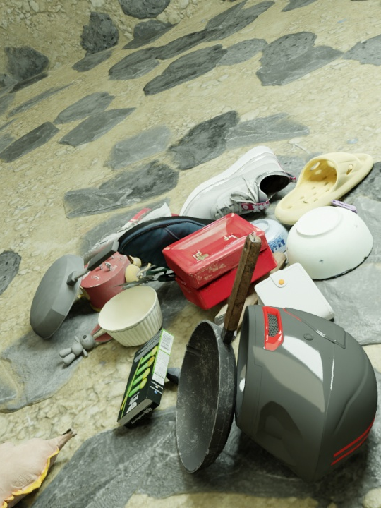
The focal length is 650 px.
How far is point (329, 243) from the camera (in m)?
1.09
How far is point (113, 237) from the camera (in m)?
1.34
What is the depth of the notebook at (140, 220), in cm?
146.0
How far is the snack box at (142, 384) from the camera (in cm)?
103.4
